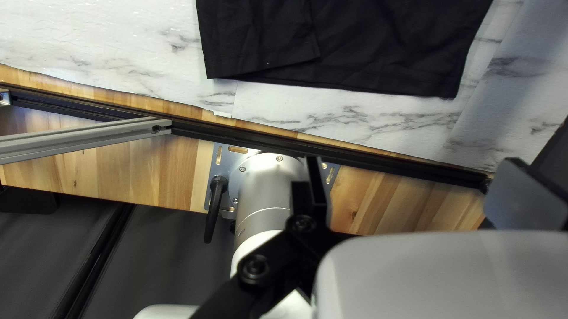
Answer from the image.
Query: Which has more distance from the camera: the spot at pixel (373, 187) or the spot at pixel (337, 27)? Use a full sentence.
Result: Between the spot at pixel (337, 27) and the spot at pixel (373, 187), the more distant from the lens is the spot at pixel (373, 187).
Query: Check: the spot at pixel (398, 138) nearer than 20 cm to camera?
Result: no
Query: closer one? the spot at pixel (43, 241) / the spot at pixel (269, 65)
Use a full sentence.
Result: From the camera's viewpoint, the closer of the spot at pixel (43, 241) and the spot at pixel (269, 65) is the spot at pixel (269, 65).
